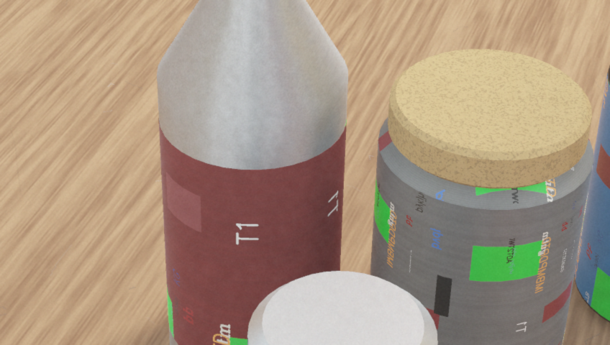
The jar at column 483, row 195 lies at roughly 473mm from the camera.
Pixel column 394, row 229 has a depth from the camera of 500mm.
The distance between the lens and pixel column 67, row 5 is 810mm.
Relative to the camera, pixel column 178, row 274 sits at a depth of 535mm.
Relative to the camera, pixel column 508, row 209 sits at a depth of 473mm.
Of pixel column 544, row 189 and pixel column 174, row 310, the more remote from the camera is pixel column 174, row 310.
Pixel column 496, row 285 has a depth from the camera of 492mm.
